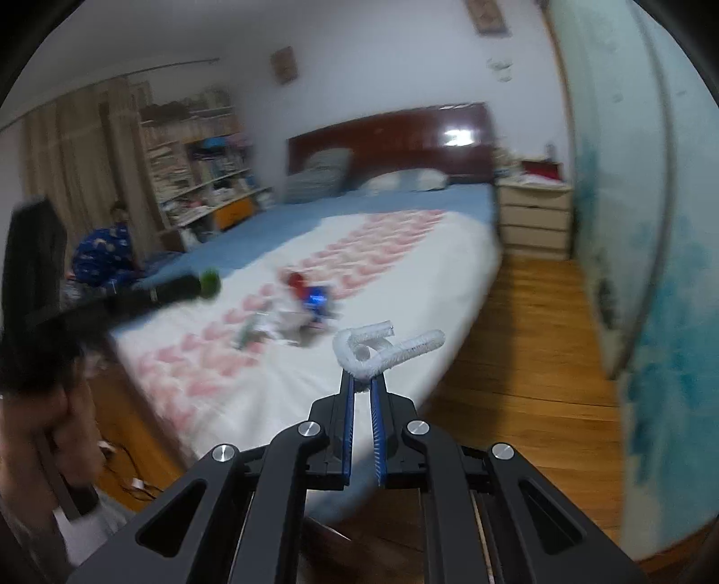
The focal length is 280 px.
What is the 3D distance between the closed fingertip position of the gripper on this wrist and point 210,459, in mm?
80

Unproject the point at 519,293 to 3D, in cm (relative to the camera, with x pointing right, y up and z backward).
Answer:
(85.9, 7.5, -130.4)

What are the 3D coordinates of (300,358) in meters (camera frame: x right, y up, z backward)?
(-0.095, -0.083, -0.440)

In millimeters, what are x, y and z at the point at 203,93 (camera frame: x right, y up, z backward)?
(-1632, 2247, -1895)

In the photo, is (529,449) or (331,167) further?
(331,167)

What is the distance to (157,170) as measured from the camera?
1.718m

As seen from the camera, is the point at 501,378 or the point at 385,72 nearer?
the point at 501,378

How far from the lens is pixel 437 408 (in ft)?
2.843

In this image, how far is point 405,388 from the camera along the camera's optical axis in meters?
0.364

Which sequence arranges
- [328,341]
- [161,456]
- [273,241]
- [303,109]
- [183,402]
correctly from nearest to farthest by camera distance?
[183,402] → [328,341] → [161,456] → [273,241] → [303,109]

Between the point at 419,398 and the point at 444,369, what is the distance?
0.079 meters

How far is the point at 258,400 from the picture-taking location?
0.340 meters

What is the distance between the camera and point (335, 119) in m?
2.054

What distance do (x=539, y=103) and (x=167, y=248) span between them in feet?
10.865

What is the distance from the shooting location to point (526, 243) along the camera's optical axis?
155.7cm

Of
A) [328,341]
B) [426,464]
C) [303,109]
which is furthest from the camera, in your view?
[303,109]

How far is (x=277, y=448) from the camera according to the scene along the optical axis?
70 millimetres

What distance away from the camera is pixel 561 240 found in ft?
4.653

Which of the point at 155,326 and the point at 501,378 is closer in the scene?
the point at 155,326

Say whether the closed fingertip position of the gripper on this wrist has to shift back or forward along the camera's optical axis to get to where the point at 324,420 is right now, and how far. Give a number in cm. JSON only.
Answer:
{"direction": "back", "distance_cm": 4.1}

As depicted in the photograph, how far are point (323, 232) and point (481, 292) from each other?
0.810 meters

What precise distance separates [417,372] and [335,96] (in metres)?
2.517

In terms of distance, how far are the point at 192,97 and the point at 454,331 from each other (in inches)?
124.16

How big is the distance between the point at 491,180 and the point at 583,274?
0.887m

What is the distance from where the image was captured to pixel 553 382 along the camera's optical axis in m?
0.811

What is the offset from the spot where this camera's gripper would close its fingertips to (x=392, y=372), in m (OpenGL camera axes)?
(0.047, -0.057, -0.260)

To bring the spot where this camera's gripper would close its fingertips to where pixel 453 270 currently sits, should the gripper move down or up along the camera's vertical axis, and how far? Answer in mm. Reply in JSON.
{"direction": "up", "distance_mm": 127}
